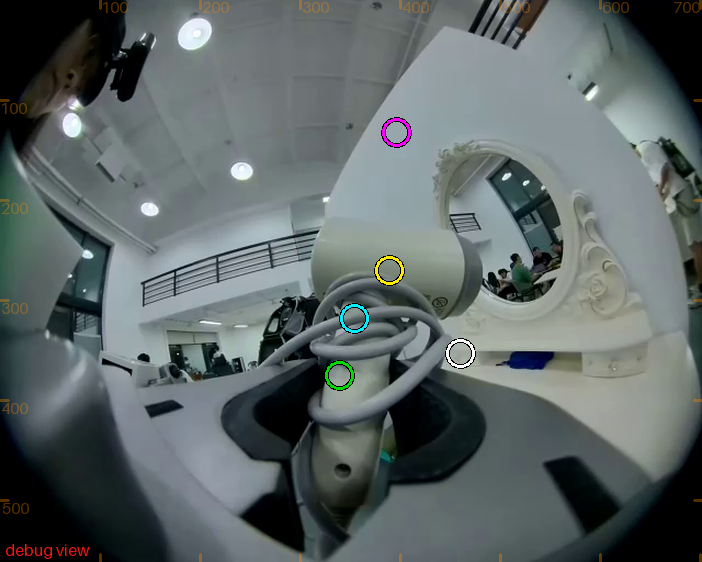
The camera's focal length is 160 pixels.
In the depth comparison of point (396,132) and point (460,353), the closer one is point (460,353).
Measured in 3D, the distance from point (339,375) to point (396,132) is 122.4 cm.
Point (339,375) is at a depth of 7.1 cm.
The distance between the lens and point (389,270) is 9.5 cm.
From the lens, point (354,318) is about 7.8 cm away.
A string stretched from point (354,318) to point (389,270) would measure 3.6 cm.
